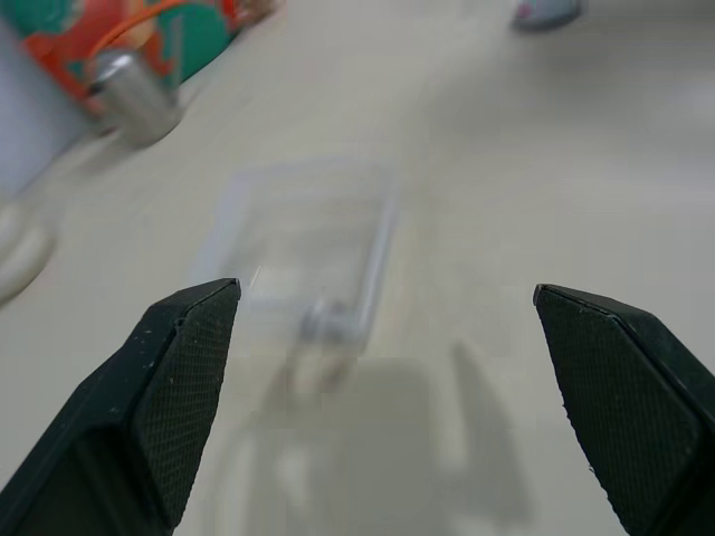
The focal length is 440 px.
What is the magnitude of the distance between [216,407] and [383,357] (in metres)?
0.154

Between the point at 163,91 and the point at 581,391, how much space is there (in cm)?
57.6

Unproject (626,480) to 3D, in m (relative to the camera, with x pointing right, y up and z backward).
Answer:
(0.044, -0.035, -0.071)

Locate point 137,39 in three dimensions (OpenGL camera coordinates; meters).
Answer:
(-0.286, 0.297, -0.563)

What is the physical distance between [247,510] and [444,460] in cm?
10.0

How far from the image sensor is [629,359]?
7.0 centimetres

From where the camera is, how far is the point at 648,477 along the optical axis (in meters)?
0.066

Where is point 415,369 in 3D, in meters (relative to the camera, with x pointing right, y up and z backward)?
(0.030, -0.052, -0.224)

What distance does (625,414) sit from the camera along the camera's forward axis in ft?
0.233

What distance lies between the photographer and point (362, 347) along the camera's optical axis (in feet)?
0.800

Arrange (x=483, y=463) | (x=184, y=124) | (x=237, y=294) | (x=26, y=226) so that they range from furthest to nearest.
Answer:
(x=184, y=124), (x=26, y=226), (x=483, y=463), (x=237, y=294)

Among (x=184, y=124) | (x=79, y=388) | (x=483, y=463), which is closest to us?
(x=79, y=388)

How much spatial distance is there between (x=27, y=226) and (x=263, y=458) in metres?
0.395

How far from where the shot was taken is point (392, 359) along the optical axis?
23.3cm

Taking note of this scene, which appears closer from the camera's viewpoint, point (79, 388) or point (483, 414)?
point (79, 388)

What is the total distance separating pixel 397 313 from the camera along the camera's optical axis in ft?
0.819

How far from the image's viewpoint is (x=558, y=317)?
9.5 cm

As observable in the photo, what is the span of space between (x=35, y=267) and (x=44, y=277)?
0.061 ft

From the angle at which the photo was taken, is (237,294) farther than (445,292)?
No

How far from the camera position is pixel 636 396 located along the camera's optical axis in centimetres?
6.8

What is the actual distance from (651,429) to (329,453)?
0.565 ft

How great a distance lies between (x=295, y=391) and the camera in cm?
24.3

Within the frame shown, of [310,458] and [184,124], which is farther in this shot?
[184,124]
